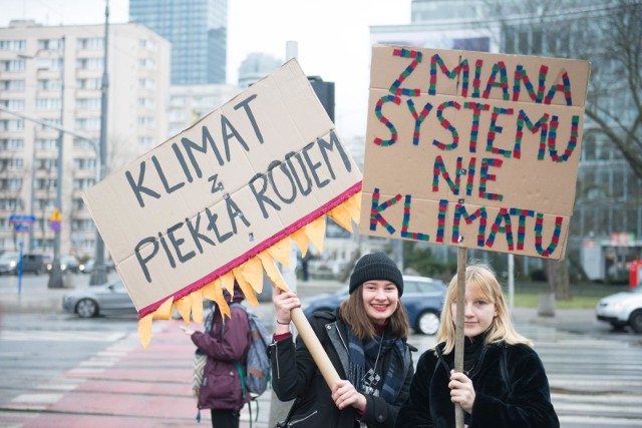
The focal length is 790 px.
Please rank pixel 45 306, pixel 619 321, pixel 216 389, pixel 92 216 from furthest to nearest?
pixel 45 306 → pixel 619 321 → pixel 216 389 → pixel 92 216

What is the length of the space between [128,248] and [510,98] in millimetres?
1965

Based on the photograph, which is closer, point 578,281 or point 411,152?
point 411,152

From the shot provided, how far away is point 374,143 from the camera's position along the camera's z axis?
353 centimetres

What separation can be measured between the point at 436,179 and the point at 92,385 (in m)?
9.03

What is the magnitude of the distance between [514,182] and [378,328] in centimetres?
98

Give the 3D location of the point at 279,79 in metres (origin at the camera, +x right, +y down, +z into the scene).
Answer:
(-0.21, -0.67, 3.92)

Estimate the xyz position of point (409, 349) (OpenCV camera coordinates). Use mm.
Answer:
(445, 679, 3939)

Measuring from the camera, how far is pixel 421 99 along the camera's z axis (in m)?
3.53

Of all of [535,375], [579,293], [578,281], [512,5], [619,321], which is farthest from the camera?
[578,281]

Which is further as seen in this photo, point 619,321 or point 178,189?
point 619,321

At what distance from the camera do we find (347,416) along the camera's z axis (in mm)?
3674

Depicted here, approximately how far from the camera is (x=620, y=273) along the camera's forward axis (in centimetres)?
5541

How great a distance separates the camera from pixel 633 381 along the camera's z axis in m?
12.4

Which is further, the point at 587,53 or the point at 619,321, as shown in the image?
the point at 587,53

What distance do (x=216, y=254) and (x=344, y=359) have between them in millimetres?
824

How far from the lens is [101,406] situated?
9.77 metres

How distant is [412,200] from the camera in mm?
3523

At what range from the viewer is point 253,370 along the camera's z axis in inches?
225

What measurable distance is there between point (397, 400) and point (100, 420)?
6109 millimetres

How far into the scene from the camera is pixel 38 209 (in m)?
79.6

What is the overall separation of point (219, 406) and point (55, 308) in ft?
71.6

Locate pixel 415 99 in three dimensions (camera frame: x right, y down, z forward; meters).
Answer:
(0.42, -0.51, 3.52)
